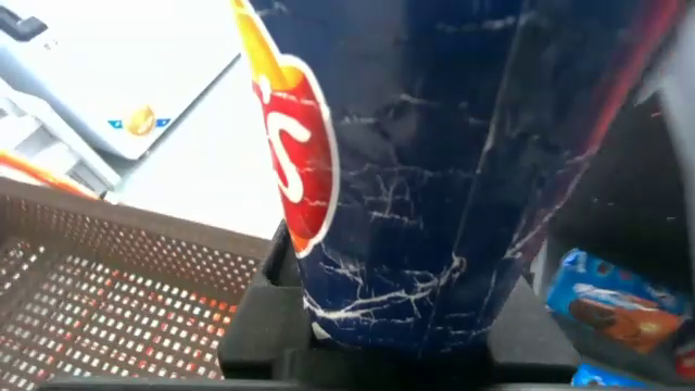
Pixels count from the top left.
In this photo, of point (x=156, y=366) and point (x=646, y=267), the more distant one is point (x=646, y=267).
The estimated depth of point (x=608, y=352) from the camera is 459 mm.
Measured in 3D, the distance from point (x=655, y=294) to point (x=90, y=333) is 643 mm.
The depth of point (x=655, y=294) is 454 mm.
